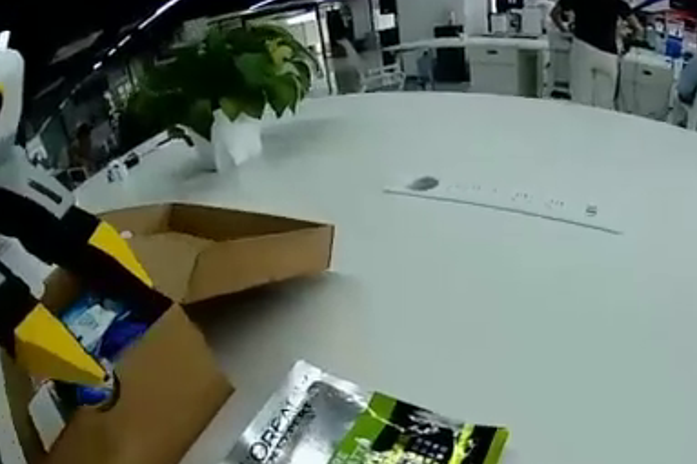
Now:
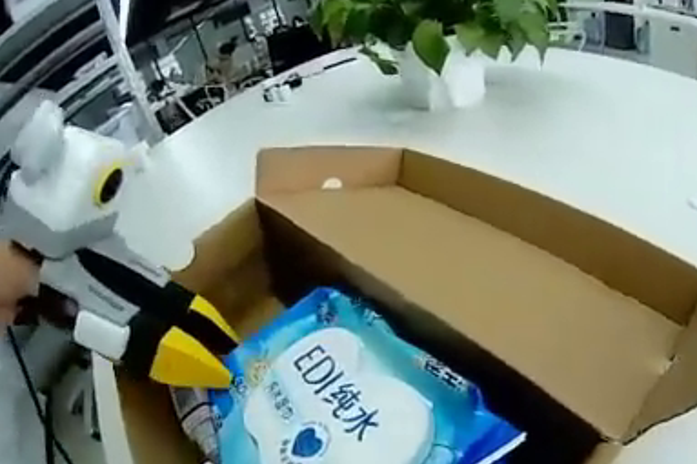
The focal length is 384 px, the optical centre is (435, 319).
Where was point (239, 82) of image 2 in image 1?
[99, 162]
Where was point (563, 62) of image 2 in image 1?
[342, 106]
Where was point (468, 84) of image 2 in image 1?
[246, 143]
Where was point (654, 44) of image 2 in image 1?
[473, 71]
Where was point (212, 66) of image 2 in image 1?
[73, 148]
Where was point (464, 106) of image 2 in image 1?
[243, 162]
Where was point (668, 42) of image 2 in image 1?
[487, 66]
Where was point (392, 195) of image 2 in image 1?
[161, 236]
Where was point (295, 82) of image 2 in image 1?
[133, 161]
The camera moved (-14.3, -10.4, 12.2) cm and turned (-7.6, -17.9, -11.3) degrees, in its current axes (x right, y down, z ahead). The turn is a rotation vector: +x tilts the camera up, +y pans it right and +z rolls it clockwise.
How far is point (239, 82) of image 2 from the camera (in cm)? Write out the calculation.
In image 1: (99, 162)
Lens distortion: too large to triangulate
Depth by eye ≈ 408.2 cm
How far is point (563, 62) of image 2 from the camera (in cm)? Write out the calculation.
In image 1: (342, 106)
Lens distortion: too large to triangulate
Depth by eye ≈ 70.2 cm
